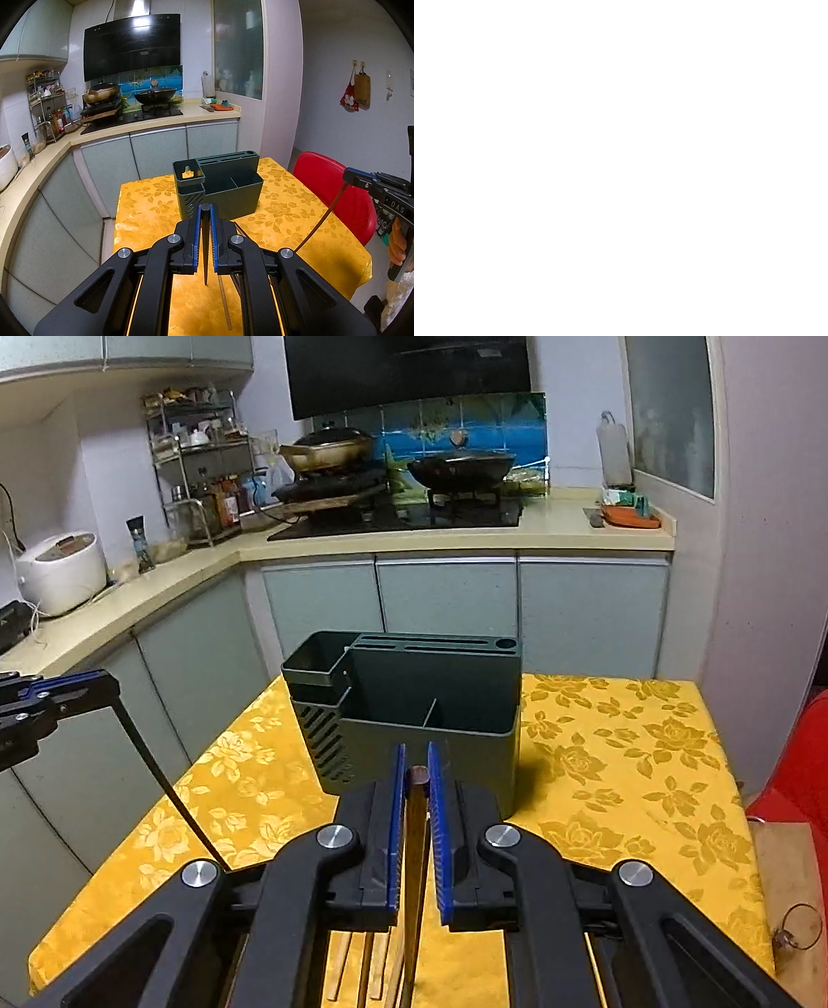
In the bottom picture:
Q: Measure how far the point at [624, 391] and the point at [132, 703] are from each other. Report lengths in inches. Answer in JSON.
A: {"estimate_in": 68.3}
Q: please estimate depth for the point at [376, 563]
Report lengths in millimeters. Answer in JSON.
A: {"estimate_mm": 1087}
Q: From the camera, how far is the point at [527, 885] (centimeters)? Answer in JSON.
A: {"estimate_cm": 6.7}
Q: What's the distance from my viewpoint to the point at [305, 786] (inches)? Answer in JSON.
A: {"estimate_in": 18.6}
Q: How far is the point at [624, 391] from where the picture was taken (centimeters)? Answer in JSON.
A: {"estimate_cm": 109.7}
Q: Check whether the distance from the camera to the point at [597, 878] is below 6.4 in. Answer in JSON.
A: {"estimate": true}
